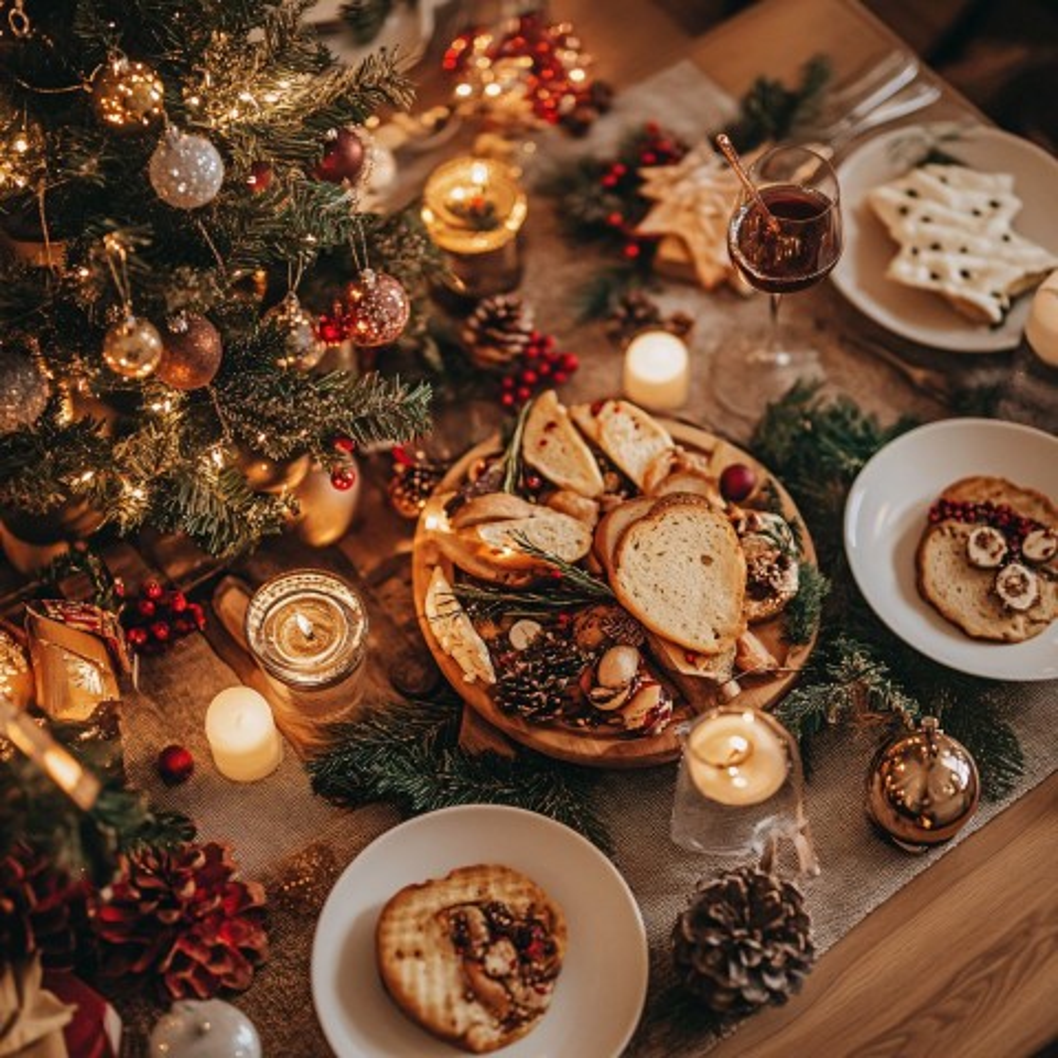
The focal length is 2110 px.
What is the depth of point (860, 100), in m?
1.74
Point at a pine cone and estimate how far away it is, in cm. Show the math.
Position in the image: (184, 922)
Endpoints: (100, 907), (265, 937)
Apparent size = √((265 − 100)² + (937 − 907)²) = 168 px
Physical size ≈ 10.5 cm
Depth = focal length × physical size / apparent size = 2110 × 10.5 / 168 = 131.9 cm
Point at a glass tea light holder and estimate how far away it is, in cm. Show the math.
Position in the image: (741, 787)
Endpoints: (710, 710), (805, 876)
Apparent size = √((805 − 710)² + (876 − 710)²) = 191 px
Physical size ≈ 11.9 cm
Depth = focal length × physical size / apparent size = 2110 × 11.9 / 191 = 131.5 cm
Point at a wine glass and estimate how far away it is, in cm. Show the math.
Position in the image: (779, 267)
Endpoints: (748, 417), (803, 148)
Apparent size = √((803 − 748)² + (417 − 148)²) = 275 px
Physical size ≈ 19.0 cm
Depth = focal length × physical size / apparent size = 2110 × 19.0 / 275 = 145.8 cm
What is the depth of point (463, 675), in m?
1.41
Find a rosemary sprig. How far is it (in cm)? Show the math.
Position in the image: (541, 596)
Endpoints: (459, 598), (605, 583)
Apparent size = √((605 − 459)² + (598 − 583)²) = 147 px
Physical size ≈ 9.9 cm
Depth = focal length × physical size / apparent size = 2110 × 9.9 / 147 = 142.1 cm
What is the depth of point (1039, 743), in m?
1.43
